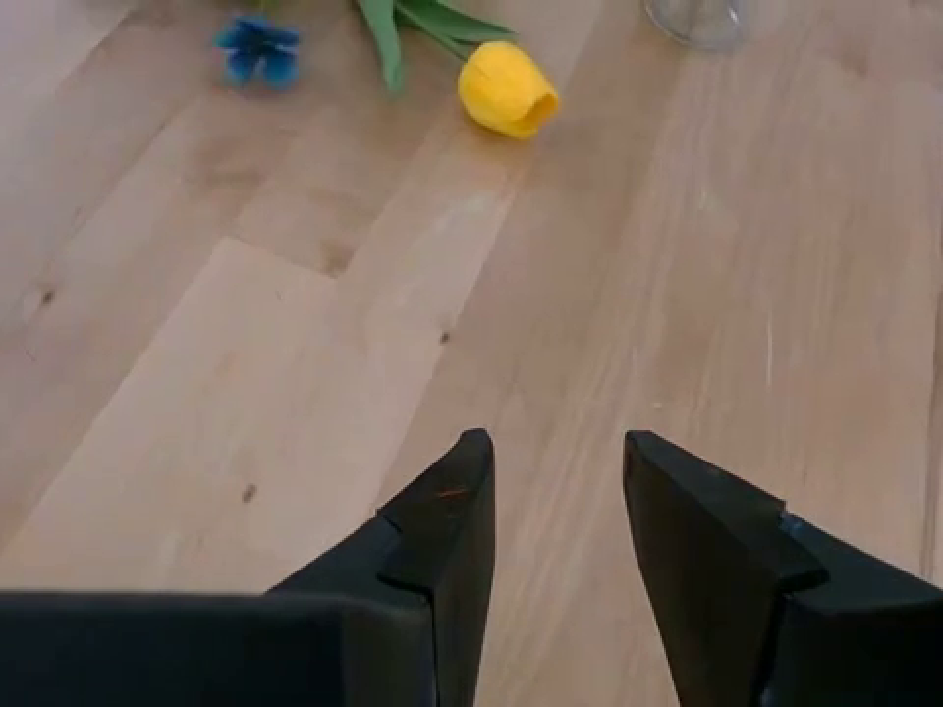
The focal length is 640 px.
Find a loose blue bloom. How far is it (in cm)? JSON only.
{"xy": [260, 46], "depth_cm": 27.3}
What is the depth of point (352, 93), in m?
0.279
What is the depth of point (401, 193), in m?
0.261
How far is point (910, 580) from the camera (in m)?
0.061
